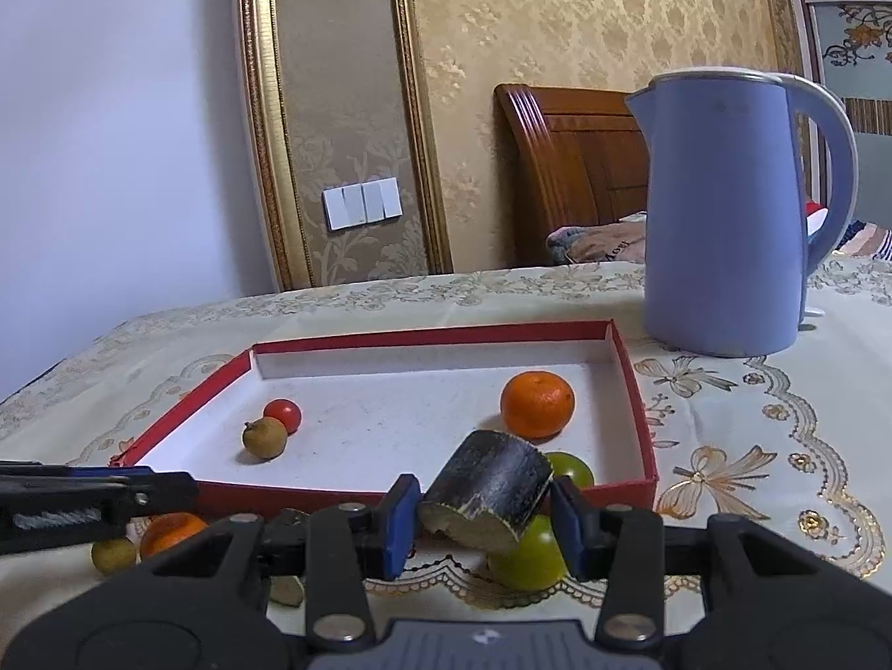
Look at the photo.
Query: Would making a life-size cutout of the tall blue kettle as large as the orange located at (537, 403) really is require scaling it down?
Options: no | yes
Result: yes
Query: After a vertical flip (top swapped with bottom), which half of the image would the part of the carved brown wooden headboard located at (585, 166) be in, right or left?
Options: left | right
Result: right
Query: To look directly at the carved brown wooden headboard located at (585, 166), should a person facing the camera head-on turn left or right?
Options: right | left
Result: left
Query: Would it be false to say the tall blue kettle is to the right of the orange located at (537, 403) from the camera's view?
Options: no | yes
Result: no
Query: Switching this landscape shot to portrait by rotating it 90 degrees to the left, is the tall blue kettle below or above the orange located at (537, 403)?
Options: above | below
Result: above
Query: With a close-up lens at one fixed working distance, which of the orange located at (537, 403) or the tall blue kettle would take more scanning to image completely?
Options: the tall blue kettle | the orange
Result: the tall blue kettle
